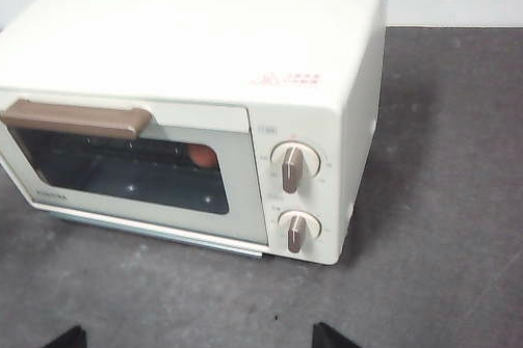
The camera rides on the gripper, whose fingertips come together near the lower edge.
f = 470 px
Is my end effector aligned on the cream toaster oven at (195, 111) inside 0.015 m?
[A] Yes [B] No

B

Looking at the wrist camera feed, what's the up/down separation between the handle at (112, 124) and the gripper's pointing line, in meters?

Up: 0.016 m.

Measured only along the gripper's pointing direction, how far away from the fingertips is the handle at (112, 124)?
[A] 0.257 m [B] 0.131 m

A

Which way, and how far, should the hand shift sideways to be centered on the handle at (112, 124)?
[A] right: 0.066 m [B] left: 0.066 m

B

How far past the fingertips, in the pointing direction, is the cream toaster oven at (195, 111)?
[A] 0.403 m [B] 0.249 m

B

